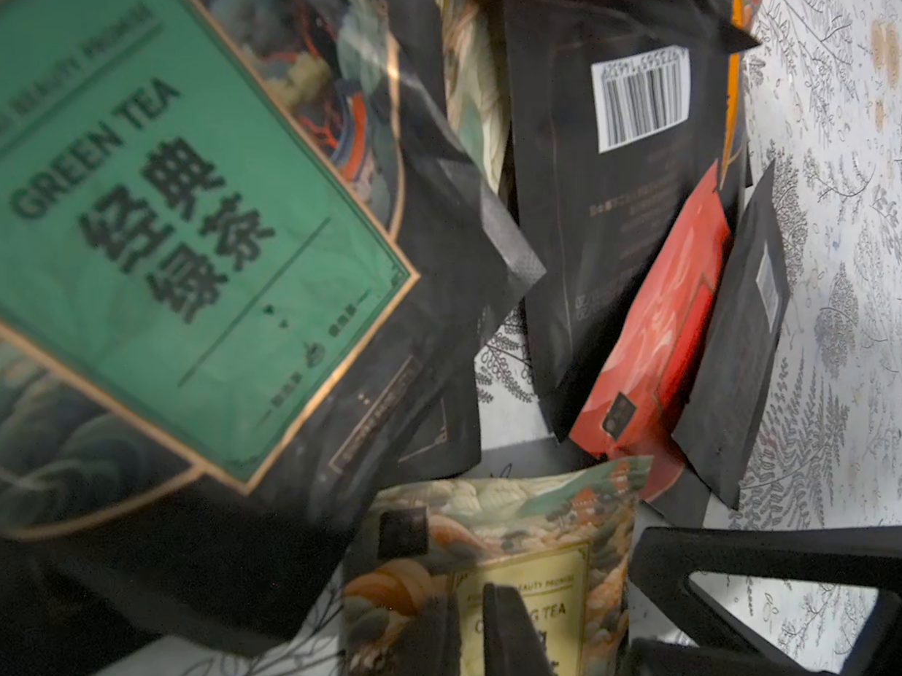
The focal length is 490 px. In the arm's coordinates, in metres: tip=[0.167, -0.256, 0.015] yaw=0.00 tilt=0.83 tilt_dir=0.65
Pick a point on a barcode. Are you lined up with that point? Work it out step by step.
Barcode: pixel (641, 84)
Going straight down, the gripper lands at: (462, 610)
Gap right in the image ≈ 0.038 m
Gap up in the image ≈ 0.101 m
Image right, in the arm's axes = (cos(yaw), sin(yaw)) = (cos(0.00), sin(0.00)) = (1.000, 0.000)
Image up, in the arm's axes = (-sin(yaw), cos(yaw)) = (0.000, 1.000)
Move = gap right × image right + gap up × image up = 0.038 × (1.000, 0.000) + 0.101 × (0.000, 1.000) = (0.038, 0.101) m
New position = tip + move = (0.167, -0.256) + (0.038, 0.101) = (0.205, -0.155) m
Distance to move = √(0.038² + 0.101²) = 0.108 m
Lined up (within 0.02 m)? 0.108 ≥ 0.02, so no
